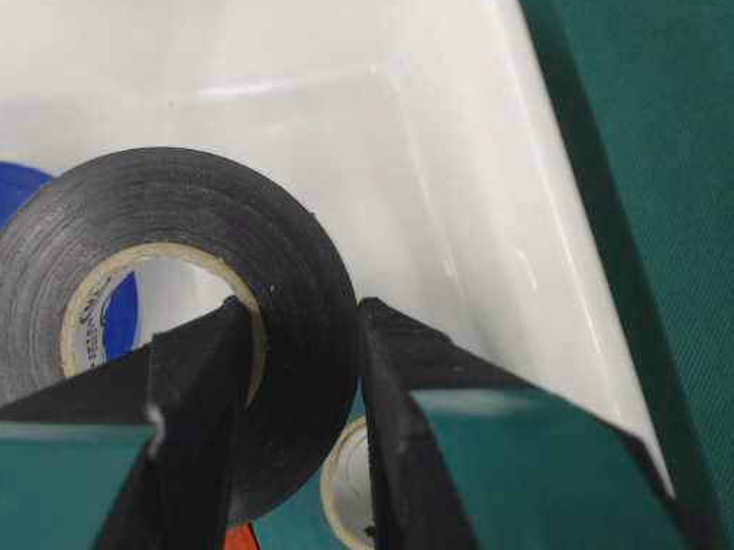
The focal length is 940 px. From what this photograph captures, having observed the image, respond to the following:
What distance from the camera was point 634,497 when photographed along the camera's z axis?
0.080 metres

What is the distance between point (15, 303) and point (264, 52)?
0.450ft

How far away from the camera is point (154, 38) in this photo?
0.811 ft

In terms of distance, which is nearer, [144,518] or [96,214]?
[144,518]

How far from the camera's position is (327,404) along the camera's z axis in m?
0.156

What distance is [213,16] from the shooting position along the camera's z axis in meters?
0.247

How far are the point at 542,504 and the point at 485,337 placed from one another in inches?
7.24

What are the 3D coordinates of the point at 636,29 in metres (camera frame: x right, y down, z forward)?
(0.087, -0.080, 0.311)

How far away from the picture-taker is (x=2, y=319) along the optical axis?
0.483 ft

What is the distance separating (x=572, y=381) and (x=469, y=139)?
0.240 feet

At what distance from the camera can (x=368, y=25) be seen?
26.7 cm

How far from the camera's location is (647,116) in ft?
0.992

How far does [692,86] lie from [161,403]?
0.256 meters

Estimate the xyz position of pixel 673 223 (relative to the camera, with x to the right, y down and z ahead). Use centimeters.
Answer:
(9.4, -1.6, 29.3)

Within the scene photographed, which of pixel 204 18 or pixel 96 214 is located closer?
pixel 96 214

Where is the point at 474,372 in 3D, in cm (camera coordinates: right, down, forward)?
(1.3, 1.2, 11.2)

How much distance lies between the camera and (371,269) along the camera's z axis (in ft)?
0.869

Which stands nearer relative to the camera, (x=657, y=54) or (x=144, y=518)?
(x=144, y=518)

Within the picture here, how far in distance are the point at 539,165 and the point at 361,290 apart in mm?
60

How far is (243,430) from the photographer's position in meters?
0.152

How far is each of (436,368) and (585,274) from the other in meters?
0.129

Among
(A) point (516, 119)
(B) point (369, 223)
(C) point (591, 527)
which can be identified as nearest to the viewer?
(C) point (591, 527)

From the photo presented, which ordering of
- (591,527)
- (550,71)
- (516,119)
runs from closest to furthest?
(591,527) → (516,119) → (550,71)
